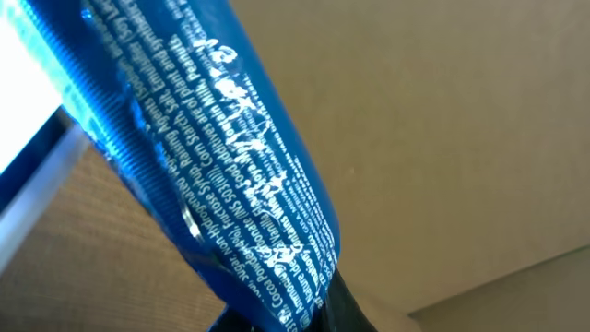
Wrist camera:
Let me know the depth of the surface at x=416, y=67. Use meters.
0.22
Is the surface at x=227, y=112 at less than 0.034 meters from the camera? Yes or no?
no
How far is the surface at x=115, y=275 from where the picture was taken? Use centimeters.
16
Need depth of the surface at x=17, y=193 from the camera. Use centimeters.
8
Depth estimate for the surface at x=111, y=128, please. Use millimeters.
58
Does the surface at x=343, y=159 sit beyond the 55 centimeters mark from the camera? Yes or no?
no
